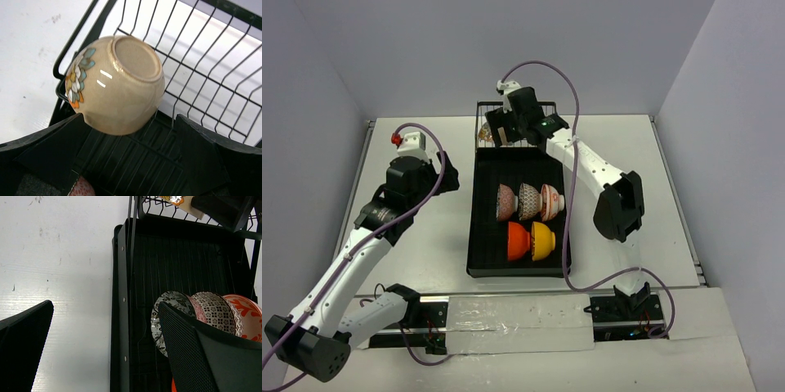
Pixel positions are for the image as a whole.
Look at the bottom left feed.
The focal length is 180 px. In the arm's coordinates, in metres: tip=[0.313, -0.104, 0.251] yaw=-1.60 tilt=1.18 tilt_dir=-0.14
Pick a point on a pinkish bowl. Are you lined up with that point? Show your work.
Pinkish bowl: pixel (198, 309)
Going straight down, the gripper lands at: (79, 322)
Error right in the image ≈ 0.166 m
Error up in the image ≈ 0.015 m
Image right, in the arm's axes = (cos(yaw), sin(yaw)) = (cos(-1.60), sin(-1.60)) = (-0.029, -1.000)
Image up, in the arm's axes = (-sin(yaw), cos(yaw)) = (1.000, -0.029)
Move = error right × image right + error up × image up = 0.166 × (-0.029, -1.000) + 0.015 × (1.000, -0.029) = (0.010, -0.166) m
New position = tip + move = (0.313, -0.104) + (0.010, -0.166) = (0.323, -0.270) m
Length of the move = √(0.010² + (-0.166)²) = 0.166 m
Lined up (within 0.02 m)? 0.166 ≥ 0.02, so no
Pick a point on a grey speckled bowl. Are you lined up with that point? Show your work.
Grey speckled bowl: pixel (178, 300)
Going straight down, the gripper lands at: (79, 322)
Error right in the image ≈ 0.172 m
Error up in the image ≈ 0.041 m
Image right, in the arm's axes = (cos(yaw), sin(yaw)) = (cos(-1.60), sin(-1.60)) = (-0.029, -1.000)
Image up, in the arm's axes = (-sin(yaw), cos(yaw)) = (1.000, -0.029)
Move = error right × image right + error up × image up = 0.172 × (-0.029, -1.000) + 0.041 × (1.000, -0.029) = (0.036, -0.173) m
New position = tip + move = (0.313, -0.104) + (0.036, -0.173) = (0.349, -0.277) m
Length of the move = √(0.036² + (-0.173)²) = 0.177 m
Lined up (within 0.02 m)? 0.177 ≥ 0.02, so no
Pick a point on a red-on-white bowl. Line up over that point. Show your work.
Red-on-white bowl: pixel (245, 314)
Going straight down, the gripper lands at: (79, 322)
Error right in the image ≈ 0.326 m
Error up in the image ≈ 0.019 m
Image right, in the arm's axes = (cos(yaw), sin(yaw)) = (cos(-1.60), sin(-1.60)) = (-0.029, -1.000)
Image up, in the arm's axes = (-sin(yaw), cos(yaw)) = (1.000, -0.029)
Move = error right × image right + error up × image up = 0.326 × (-0.029, -1.000) + 0.019 × (1.000, -0.029) = (0.010, -0.327) m
New position = tip + move = (0.313, -0.104) + (0.010, -0.327) = (0.323, -0.431) m
Length of the move = √(0.010² + (-0.327)²) = 0.327 m
Lined up already (within 0.02 m)? 0.327 ≥ 0.02, so no
